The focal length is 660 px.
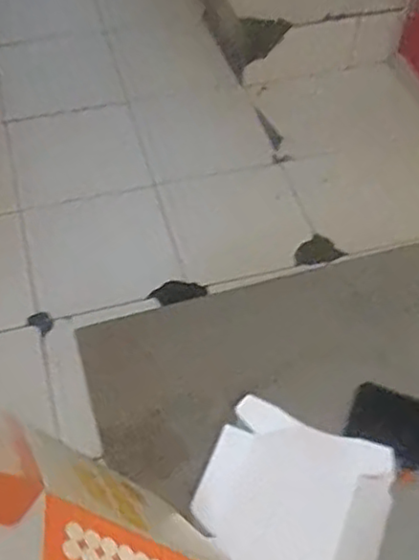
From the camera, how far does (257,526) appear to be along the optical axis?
60.2cm

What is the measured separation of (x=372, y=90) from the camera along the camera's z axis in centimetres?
179.5

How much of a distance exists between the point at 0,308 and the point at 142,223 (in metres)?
0.435

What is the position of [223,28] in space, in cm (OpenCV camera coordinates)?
(4.1, -72.1, 192.7)

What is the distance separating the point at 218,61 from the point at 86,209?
0.597 m

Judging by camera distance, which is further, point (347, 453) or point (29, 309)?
point (29, 309)

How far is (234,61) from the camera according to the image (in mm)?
1973

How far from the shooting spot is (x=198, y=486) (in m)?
0.613

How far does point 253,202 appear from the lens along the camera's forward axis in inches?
71.75

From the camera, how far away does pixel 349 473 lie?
2.075 ft

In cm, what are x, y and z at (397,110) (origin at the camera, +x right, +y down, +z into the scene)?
(50.2, -45.1, 176.2)

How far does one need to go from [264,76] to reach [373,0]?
1.148 feet

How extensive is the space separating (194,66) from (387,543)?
1665mm

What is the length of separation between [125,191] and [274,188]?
0.417 metres

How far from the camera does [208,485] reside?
2.013 ft

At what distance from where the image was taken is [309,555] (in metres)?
0.592

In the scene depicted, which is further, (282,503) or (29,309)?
(29,309)

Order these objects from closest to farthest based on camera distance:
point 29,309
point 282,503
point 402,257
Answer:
point 282,503
point 402,257
point 29,309

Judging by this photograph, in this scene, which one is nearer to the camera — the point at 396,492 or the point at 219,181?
the point at 396,492

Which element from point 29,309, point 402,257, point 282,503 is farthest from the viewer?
point 29,309

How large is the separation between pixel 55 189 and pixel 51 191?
14 millimetres

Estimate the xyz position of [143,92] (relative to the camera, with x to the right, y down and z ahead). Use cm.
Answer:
(-19.2, -54.3, 195.1)

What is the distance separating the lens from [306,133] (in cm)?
186.9
